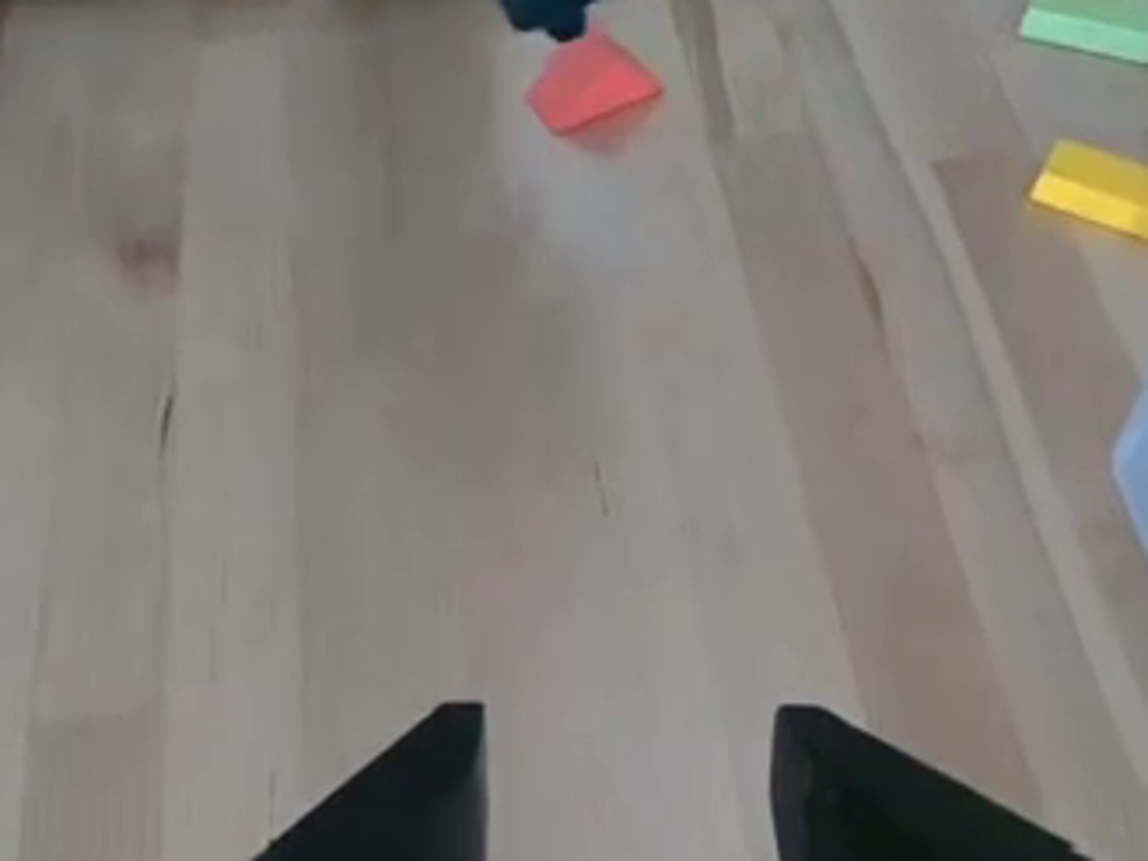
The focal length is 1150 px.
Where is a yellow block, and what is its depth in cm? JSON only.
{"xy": [1104, 187], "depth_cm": 47.2}
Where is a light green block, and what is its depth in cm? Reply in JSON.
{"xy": [1083, 15], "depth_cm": 52.4}
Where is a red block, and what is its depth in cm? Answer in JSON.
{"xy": [593, 82], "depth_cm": 52.8}
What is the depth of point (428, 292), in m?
0.472
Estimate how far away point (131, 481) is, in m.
0.432
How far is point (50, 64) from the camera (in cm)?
54.4
